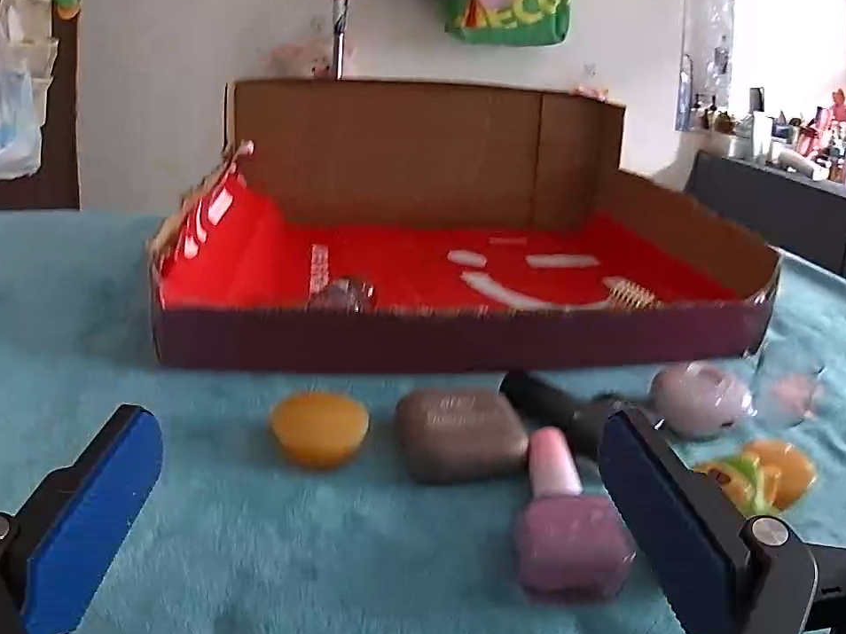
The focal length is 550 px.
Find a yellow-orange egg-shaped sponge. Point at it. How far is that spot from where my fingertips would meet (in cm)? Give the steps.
Where the fingertips would meet: at (375, 400), depth ≈ 13.1 cm
Yellow-orange egg-shaped sponge: at (319, 430), depth ≈ 19.8 cm
Ahead = object depth - fingertip depth = 19.8 - 13.1 = 6.7 cm
Right of the fingertips ≈ -2.1 cm
Down from the fingertips ≈ 3.0 cm
Straight-line distance = sqrt(ahead^2 + right^2 + down^2) = sqrt(6.7^2 + (-2.1)^2 + 3.0^2) = 7.6 cm
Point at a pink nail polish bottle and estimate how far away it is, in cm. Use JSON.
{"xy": [570, 538], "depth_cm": 14.3}
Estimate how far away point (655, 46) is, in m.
1.400
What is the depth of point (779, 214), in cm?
112.8
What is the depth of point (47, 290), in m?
0.338
